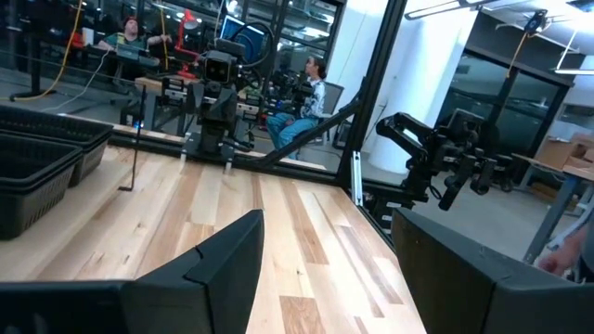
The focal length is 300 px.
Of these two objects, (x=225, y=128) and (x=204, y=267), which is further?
(x=225, y=128)

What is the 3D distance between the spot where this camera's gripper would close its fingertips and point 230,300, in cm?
4.8

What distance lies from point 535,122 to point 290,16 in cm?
375.6

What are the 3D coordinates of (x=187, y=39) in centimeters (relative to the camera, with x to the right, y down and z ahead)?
(-105.5, -123.2, 281.4)

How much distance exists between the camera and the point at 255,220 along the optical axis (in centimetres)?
9.3

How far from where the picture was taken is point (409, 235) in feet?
0.301

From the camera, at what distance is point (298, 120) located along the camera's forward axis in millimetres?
2564

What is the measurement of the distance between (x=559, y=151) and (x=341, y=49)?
2.901 meters

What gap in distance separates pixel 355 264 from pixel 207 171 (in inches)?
15.99

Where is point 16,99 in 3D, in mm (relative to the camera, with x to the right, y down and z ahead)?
(-2655, -659, 2787)

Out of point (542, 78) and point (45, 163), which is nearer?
point (45, 163)

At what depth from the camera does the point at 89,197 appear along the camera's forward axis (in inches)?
15.06

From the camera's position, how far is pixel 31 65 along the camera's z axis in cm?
307.2

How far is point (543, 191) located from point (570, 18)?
2.255 m

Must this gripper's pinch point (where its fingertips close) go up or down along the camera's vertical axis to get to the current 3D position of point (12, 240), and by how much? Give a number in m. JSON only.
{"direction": "down", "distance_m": 0.046}

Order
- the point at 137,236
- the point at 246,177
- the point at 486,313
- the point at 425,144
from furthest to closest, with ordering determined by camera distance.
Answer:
the point at 425,144 → the point at 246,177 → the point at 137,236 → the point at 486,313

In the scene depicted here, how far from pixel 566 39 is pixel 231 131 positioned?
5046mm

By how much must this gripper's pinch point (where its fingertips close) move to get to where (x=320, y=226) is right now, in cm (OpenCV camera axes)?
(3.0, 9.0, 47.2)

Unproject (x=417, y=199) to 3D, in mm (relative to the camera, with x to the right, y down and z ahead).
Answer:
(358, 88, 918)

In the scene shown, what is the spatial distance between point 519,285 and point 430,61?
3.994 metres

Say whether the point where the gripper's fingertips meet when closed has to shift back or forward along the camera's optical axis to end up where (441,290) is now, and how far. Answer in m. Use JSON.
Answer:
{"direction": "back", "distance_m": 0.034}

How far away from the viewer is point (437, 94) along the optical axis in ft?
11.648

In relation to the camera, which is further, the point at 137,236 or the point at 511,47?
the point at 511,47

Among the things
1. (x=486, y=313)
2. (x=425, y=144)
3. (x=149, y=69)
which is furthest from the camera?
(x=149, y=69)

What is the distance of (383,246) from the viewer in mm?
572

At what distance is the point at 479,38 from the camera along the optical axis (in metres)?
4.046

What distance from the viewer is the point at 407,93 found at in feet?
12.148
